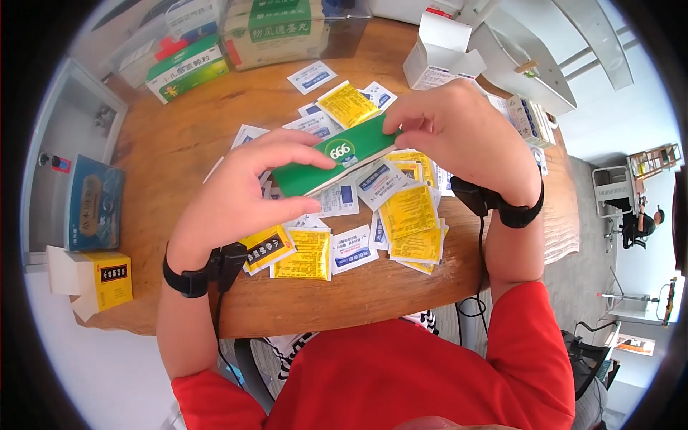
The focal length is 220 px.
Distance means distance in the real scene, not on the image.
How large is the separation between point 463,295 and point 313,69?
0.46 m

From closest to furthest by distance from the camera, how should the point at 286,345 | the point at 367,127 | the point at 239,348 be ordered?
the point at 367,127, the point at 239,348, the point at 286,345

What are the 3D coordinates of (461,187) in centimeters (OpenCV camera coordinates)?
(10.6, -3.4, 19.8)

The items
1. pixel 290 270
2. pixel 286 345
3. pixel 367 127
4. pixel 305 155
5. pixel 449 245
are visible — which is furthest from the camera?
pixel 286 345

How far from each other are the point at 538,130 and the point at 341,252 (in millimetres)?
480

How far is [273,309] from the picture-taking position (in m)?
0.27

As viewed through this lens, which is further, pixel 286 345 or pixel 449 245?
pixel 286 345

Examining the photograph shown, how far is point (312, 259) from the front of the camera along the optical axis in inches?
10.93

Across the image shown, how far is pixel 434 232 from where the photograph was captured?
305mm

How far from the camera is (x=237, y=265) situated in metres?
0.22

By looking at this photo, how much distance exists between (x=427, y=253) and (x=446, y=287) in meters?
0.07

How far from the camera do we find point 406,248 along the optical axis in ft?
0.98

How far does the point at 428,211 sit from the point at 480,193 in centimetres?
10.4

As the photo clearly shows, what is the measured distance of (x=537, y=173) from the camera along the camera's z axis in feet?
0.47

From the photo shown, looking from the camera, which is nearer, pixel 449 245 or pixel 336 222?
pixel 336 222

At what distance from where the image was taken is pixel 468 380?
19.1 cm

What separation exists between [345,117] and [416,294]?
28.3 centimetres

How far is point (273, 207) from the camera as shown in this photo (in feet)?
0.60

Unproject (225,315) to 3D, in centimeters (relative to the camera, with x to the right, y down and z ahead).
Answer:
(-18.9, 13.9, 26.0)

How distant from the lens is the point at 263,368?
36.78 inches

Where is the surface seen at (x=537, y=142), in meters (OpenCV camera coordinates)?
(0.401, -0.174, 0.334)

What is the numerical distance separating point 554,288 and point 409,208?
2.71m

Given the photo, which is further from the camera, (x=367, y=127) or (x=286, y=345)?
(x=286, y=345)
